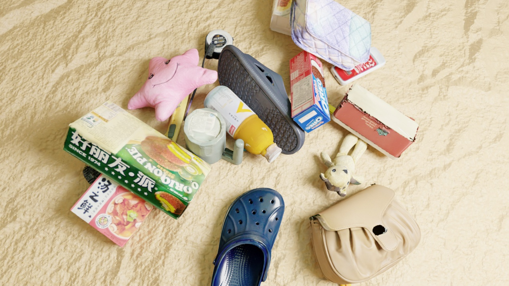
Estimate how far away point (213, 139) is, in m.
0.68
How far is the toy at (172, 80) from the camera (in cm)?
77.0
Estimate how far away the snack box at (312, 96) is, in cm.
75.9
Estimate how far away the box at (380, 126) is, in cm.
77.2
